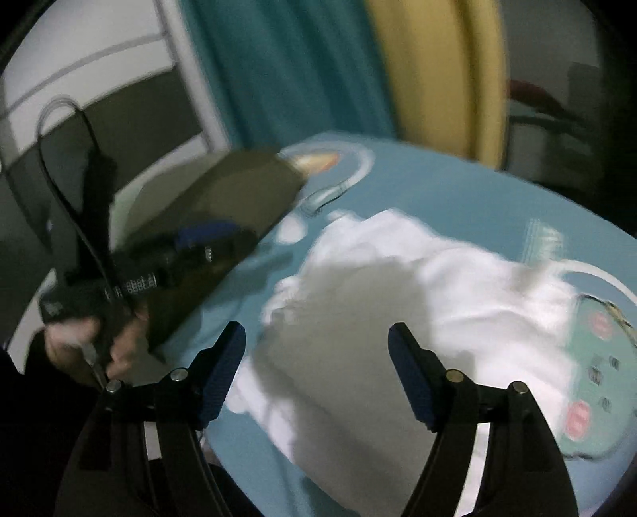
The sheet at pixel (391, 292) or the surface at (229, 288): which one is nearer the camera? Answer: Going with the sheet at pixel (391, 292).
I'd like the distance from the camera to the surface at (218, 379). Answer: Maybe 7.8 cm.
From the camera, how far is the spot at pixel (418, 286)? Answer: It's about 21.6 cm away.
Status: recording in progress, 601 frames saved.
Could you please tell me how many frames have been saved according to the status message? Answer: 601 frames
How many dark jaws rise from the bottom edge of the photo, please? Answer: Two jaws
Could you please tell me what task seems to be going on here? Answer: Someone seems to be using hand-held grippers to handle a crumpled cloth.
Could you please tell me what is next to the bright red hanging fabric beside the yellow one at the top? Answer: The hanging fabric beside the yellow one is actually teal, not bright red.
